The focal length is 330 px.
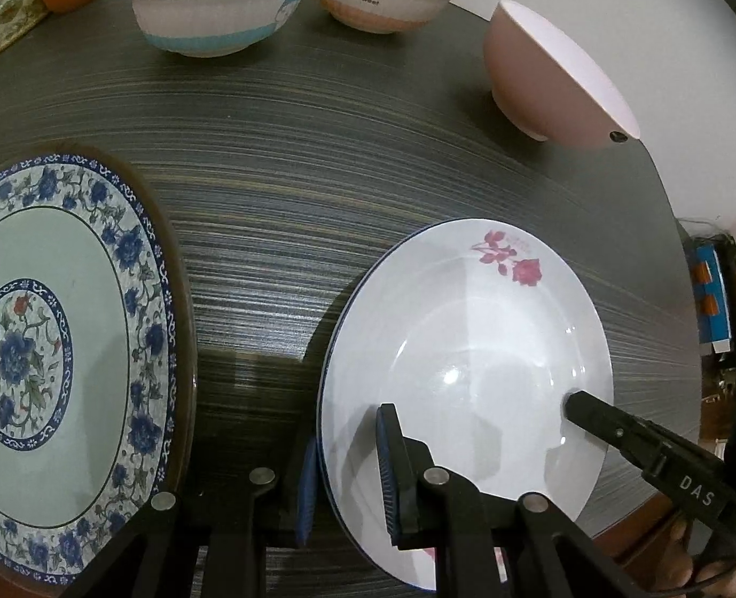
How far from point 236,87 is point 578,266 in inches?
8.57

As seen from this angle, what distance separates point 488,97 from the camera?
0.632ft

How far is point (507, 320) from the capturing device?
0.144 meters

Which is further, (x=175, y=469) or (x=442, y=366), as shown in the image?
(x=442, y=366)

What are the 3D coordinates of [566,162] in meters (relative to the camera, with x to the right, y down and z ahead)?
(0.156, -0.111, 0.209)

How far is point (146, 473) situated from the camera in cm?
7.5

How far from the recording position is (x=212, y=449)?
92 mm

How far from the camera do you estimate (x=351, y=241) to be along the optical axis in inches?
4.98

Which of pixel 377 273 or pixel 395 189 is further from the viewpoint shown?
pixel 395 189

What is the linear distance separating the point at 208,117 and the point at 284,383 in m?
0.120

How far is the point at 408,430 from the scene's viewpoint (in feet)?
0.391

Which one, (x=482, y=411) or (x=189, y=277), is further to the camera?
(x=482, y=411)

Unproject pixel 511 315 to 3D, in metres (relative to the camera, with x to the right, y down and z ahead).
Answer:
(0.068, 0.007, 0.146)

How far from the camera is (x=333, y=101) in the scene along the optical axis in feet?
0.468

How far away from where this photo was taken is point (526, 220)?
0.168m

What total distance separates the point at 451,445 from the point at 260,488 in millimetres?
86

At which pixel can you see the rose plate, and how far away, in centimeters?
[467,340], 13.5 centimeters

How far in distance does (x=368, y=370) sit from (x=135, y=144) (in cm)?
13.8
